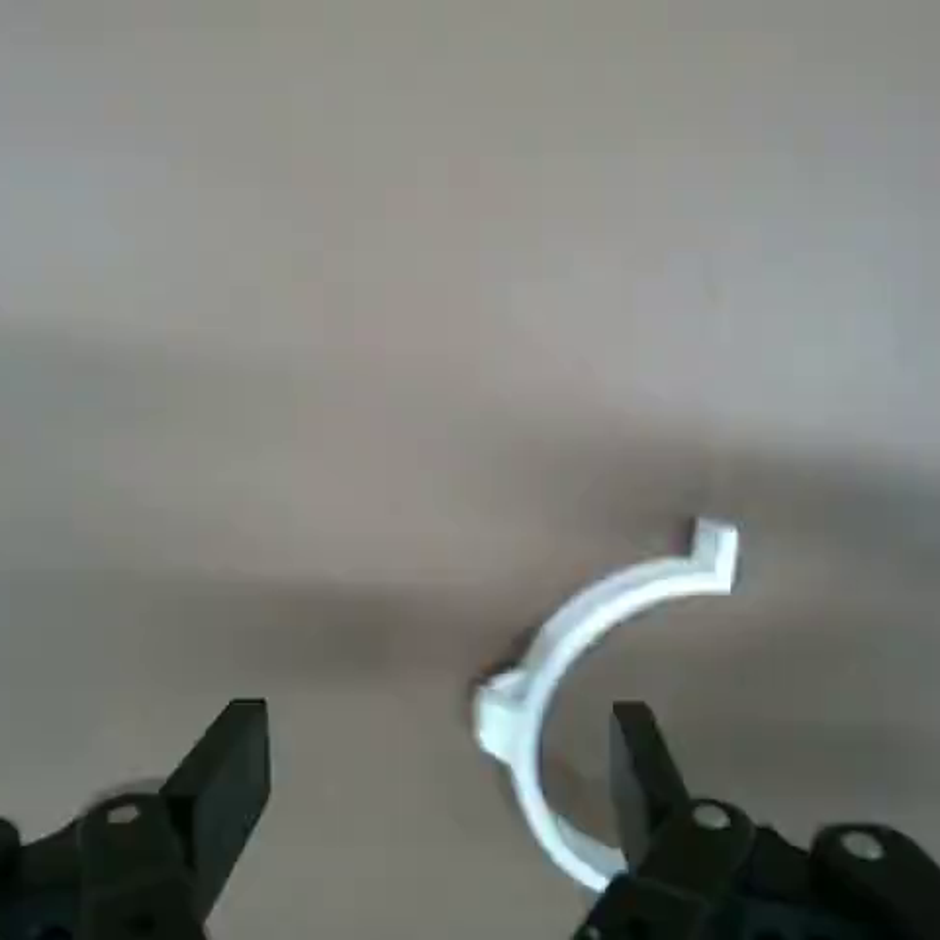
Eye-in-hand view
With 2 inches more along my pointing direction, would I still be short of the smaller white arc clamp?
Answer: yep
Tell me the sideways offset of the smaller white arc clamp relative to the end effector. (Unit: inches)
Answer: right 0.6
